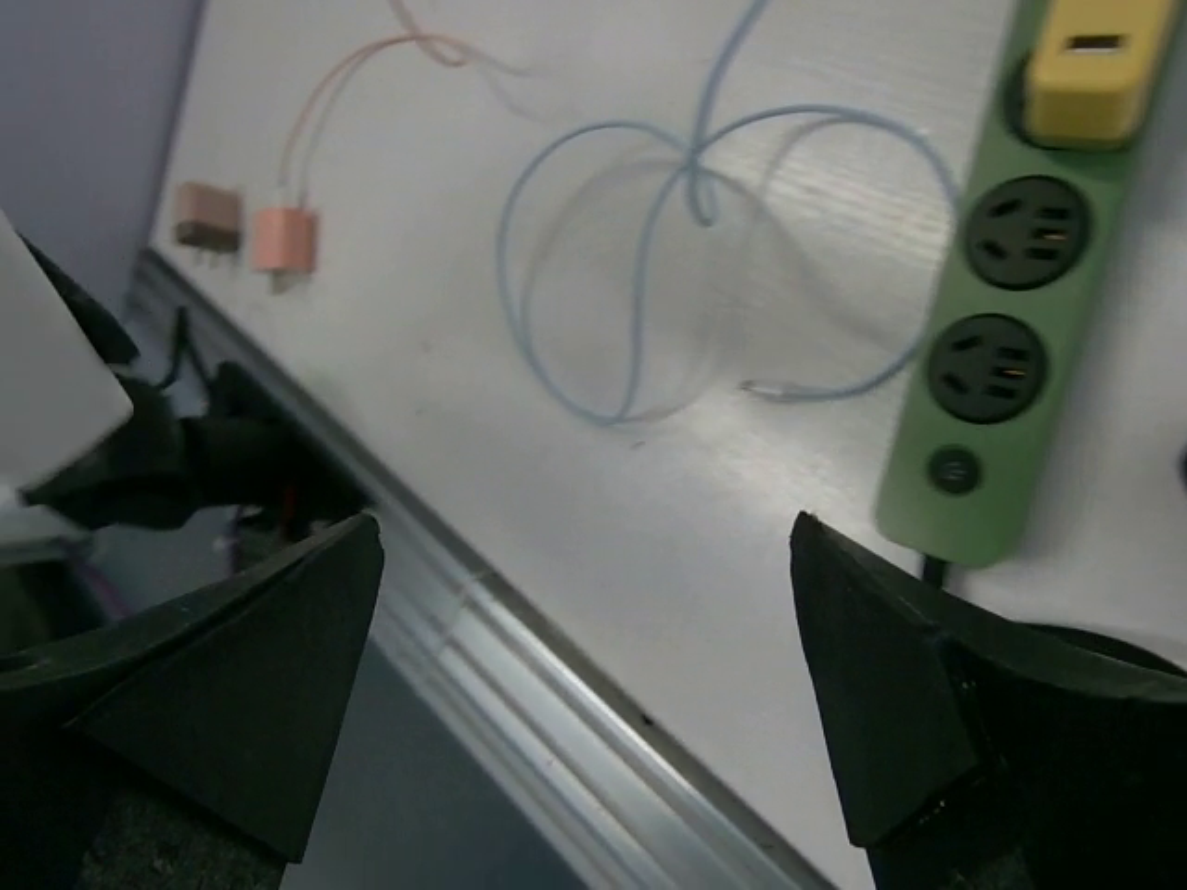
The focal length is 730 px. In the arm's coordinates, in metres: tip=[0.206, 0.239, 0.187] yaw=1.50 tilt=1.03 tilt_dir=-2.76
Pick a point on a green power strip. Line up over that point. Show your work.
Green power strip: at (1041, 214)
Spot straight below the gripper: (861, 487)
Offset right in the picture ≈ 0.067 m
Offset up in the picture ≈ 0.091 m
Picture right, in the arm's axes = (cos(yaw), sin(yaw)) = (cos(1.50), sin(1.50)) = (0.071, 0.997)
Picture up, in the arm's axes = (-sin(yaw), cos(yaw)) = (-0.997, 0.071)
Move = offset right × picture right + offset up × picture up = 0.067 × (0.071, 0.997) + 0.091 × (-0.997, 0.071) = (-0.086, 0.073) m
Goal = tip + move = (0.206, 0.239) + (-0.086, 0.073) = (0.120, 0.312) m
Length of the move = √((-0.086)² + 0.073²) = 0.113 m
Lined up to begin with (within 0.02 m)? 0.113 ≥ 0.02, so no
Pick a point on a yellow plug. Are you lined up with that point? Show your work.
Yellow plug: at (1102, 47)
Spot straight below the gripper: (861, 487)
Offset right in the picture ≈ 0.085 m
Offset up in the picture ≈ 0.117 m
Picture right, in the arm's axes = (cos(yaw), sin(yaw)) = (cos(1.50), sin(1.50)) = (0.071, 0.997)
Picture up, in the arm's axes = (-sin(yaw), cos(yaw)) = (-0.997, 0.071)
Move = offset right × picture right + offset up × picture up = 0.085 × (0.071, 0.997) + 0.117 × (-0.997, 0.071) = (-0.111, 0.093) m
Goal = tip + move = (0.206, 0.239) + (-0.111, 0.093) = (0.095, 0.332) m
Length of the move = √((-0.111)² + 0.093²) = 0.145 m
Lined up (within 0.02 m)? 0.145 ≥ 0.02, so no
